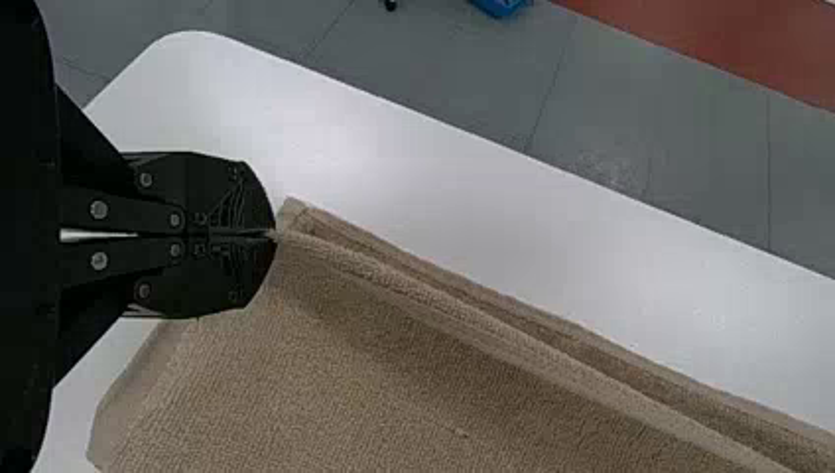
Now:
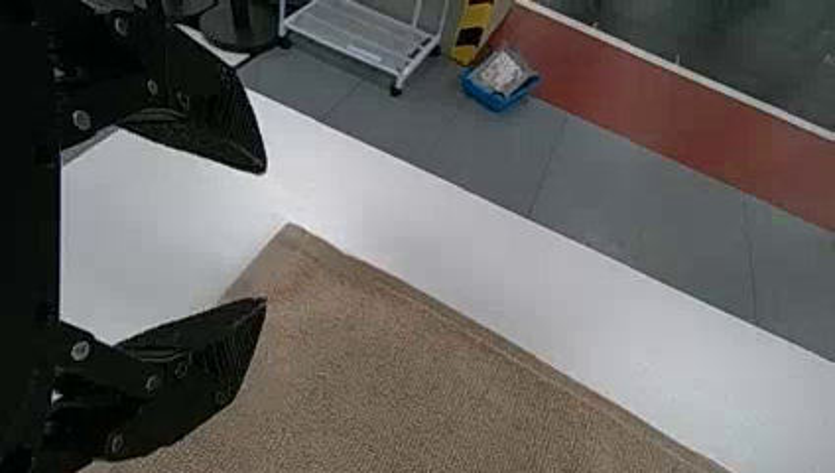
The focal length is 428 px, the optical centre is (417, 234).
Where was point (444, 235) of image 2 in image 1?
[435, 179]
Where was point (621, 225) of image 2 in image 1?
[632, 135]
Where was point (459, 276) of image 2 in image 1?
[452, 220]
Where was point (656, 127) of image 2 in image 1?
[674, 22]
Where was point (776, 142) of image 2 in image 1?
[809, 28]
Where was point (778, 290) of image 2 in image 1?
[793, 191]
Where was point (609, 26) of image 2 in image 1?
out of view
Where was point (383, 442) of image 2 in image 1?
[386, 378]
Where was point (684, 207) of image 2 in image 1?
[699, 111]
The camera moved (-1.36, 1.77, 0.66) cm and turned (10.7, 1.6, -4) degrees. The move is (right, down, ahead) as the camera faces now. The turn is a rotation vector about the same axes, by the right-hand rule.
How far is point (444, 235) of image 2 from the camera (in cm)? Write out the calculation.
Same point in image 1: (435, 179)
Lens distortion: small
With the camera's turn undone = (435, 179) rotated by (-10.7, -1.6, 4) degrees = (424, 260)
Parallax in y = 260 - 235 = 25 px
Pixels from centre = 260 - 234 = 26 px
Depth = (focal length * move down - pixels from centre * move ahead) / parallax = (428 * 1.77 - 26 * 0.66) / 25 = (757.56 - 17.16) / 25 = 740.4 / 25 = 29.6 cm
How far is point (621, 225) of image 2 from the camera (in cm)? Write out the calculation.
Same point in image 1: (632, 135)
Lens distortion: small
With the camera's turn undone = (632, 135) rotated by (-10.7, -1.6, 4) degrees = (616, 231)
Parallax in y = 231 - 225 = 6 px, too small to triangulate
Estimated depth: about 155.6 cm
